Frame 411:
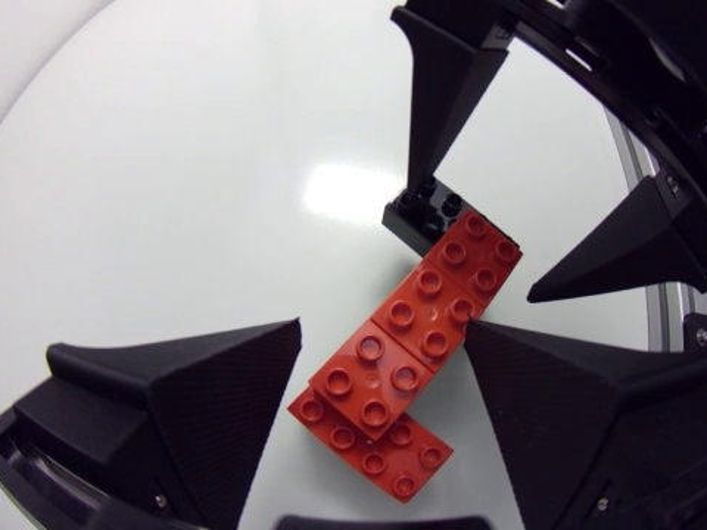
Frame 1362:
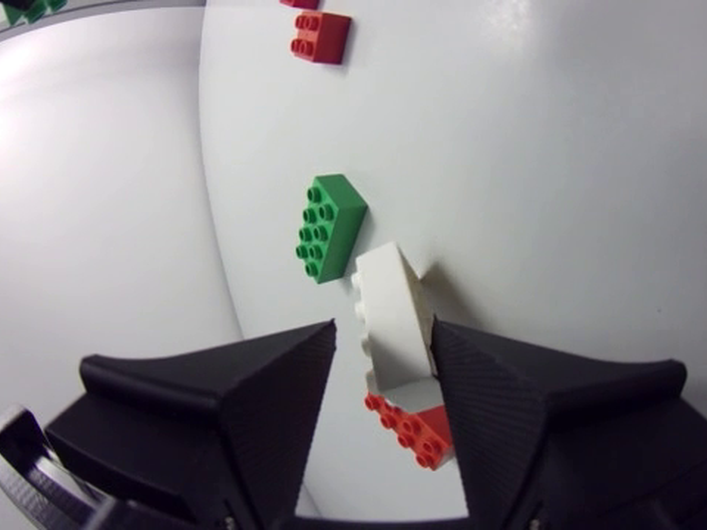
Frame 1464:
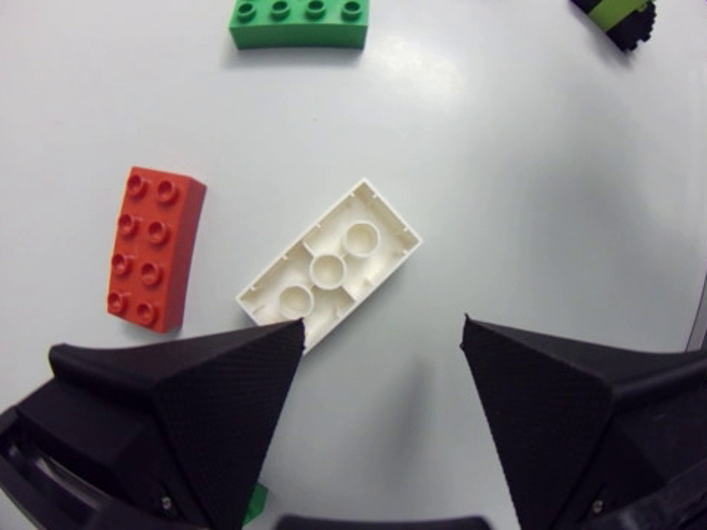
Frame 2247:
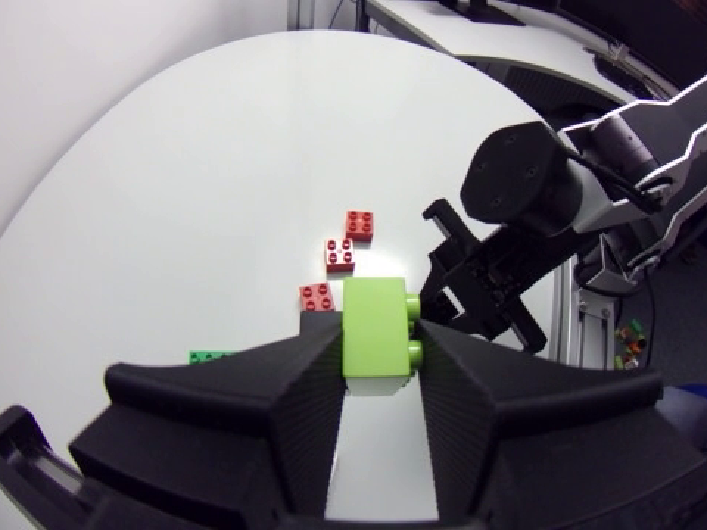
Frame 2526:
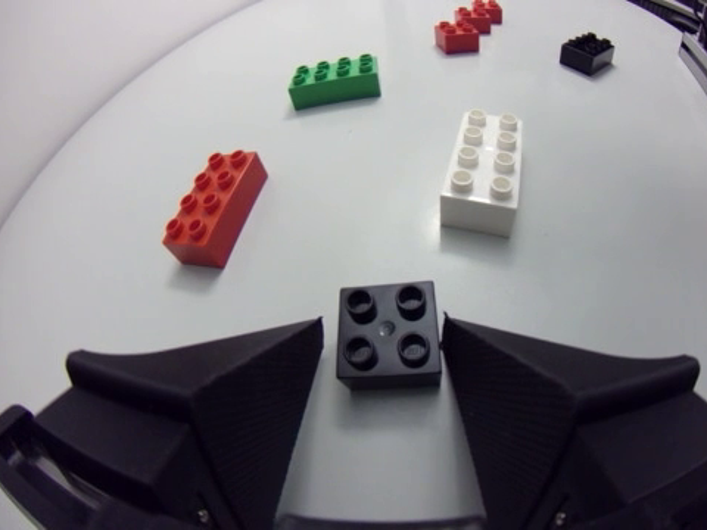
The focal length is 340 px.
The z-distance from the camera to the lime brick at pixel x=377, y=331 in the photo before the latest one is four inches.
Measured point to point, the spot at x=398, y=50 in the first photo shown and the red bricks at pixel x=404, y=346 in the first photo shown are twelve inches apart.
